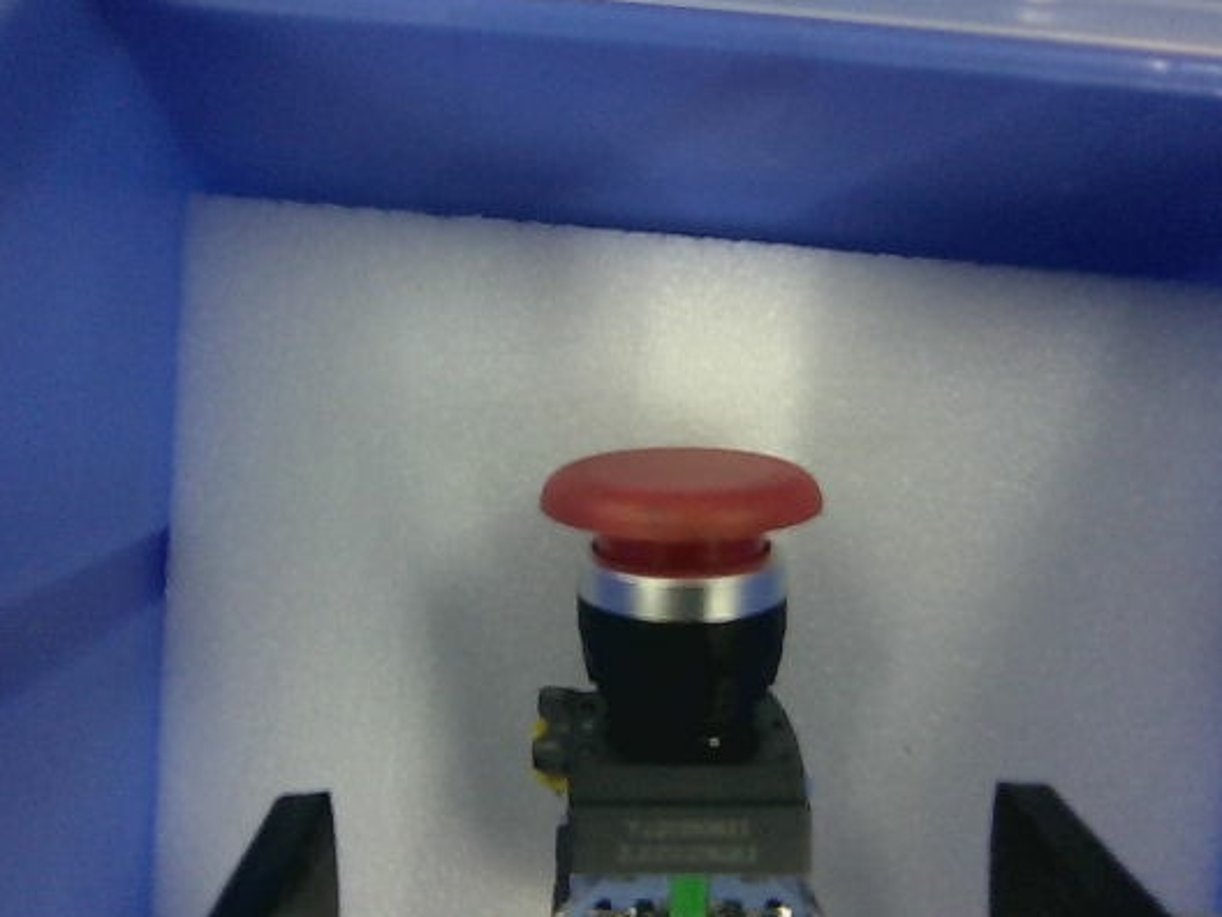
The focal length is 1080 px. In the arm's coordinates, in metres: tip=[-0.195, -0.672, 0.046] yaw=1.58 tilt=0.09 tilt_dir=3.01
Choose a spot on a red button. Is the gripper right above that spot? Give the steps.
Red button: pixel (670, 512)
Going straight down, the gripper lands at: (657, 813)
Error right in the image ≈ 0.001 m
Error up in the image ≈ 0.047 m
Image right, in the arm's axes = (cos(yaw), sin(yaw)) = (cos(1.58), sin(1.58)) = (-0.009, 1.000)
Image up, in the arm's axes = (-sin(yaw), cos(yaw)) = (-1.000, -0.009)
Move = error right * image right + error up * image up = 0.001 * (-0.009, 1.000) + 0.047 * (-1.000, -0.009) = (-0.047, 0.001) m
New position = tip + move = (-0.195, -0.672) + (-0.047, 0.001) = (-0.242, -0.671) m
Length of the move = sqrt((-0.047)^2 + 0.001^2) = 0.047 m
Lined up (within 0.02 m)? 0.047 >= 0.02, so no
